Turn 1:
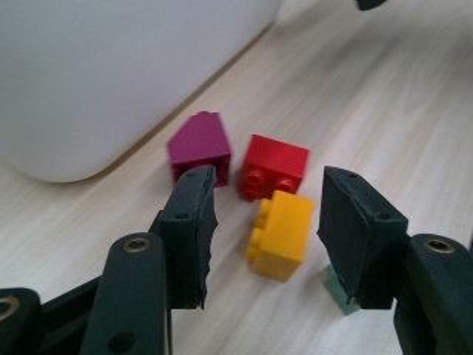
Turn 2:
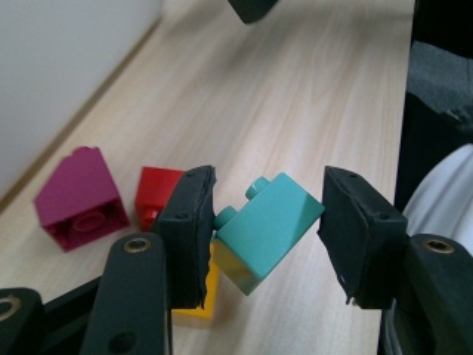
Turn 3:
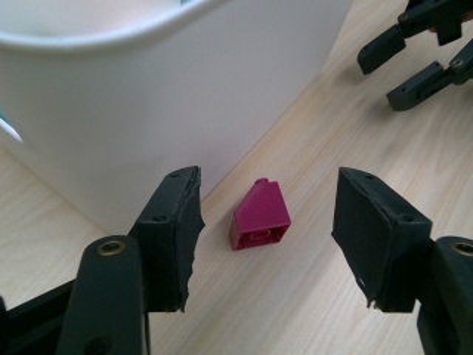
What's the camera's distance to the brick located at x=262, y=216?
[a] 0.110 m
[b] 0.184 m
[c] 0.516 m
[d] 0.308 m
b
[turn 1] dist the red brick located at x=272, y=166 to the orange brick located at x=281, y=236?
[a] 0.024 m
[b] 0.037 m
b
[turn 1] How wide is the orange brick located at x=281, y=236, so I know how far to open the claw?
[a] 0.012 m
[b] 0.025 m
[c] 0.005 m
b
